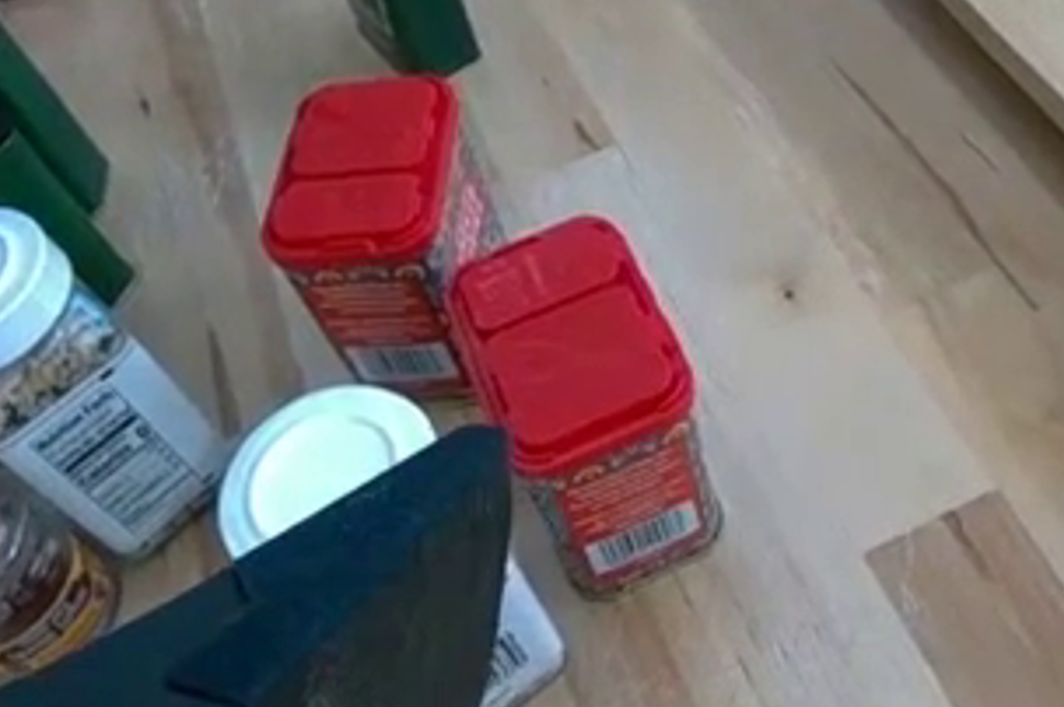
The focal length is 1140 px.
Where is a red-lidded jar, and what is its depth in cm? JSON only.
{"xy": [579, 362], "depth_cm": 26.3}
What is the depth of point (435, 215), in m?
0.301
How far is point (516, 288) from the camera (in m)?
0.278
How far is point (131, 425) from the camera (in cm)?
30.1
